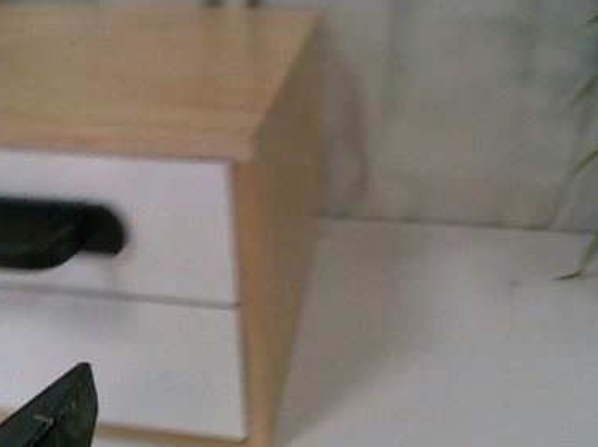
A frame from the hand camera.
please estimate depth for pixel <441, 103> 55.2 centimeters.
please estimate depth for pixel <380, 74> 54.2 centimeters.
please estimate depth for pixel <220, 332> 33.2 centimeters.
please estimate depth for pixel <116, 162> 28.9 centimeters.
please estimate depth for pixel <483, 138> 56.4 centimeters.
